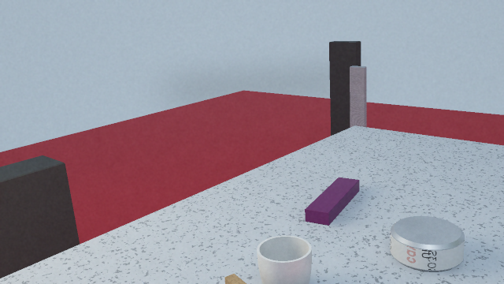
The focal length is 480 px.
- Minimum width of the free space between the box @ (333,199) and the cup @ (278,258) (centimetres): 13.8 cm
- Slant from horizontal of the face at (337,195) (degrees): 1°
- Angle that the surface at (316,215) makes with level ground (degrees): 89°
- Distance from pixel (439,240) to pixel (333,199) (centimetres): 19.6 cm
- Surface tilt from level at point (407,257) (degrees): 90°
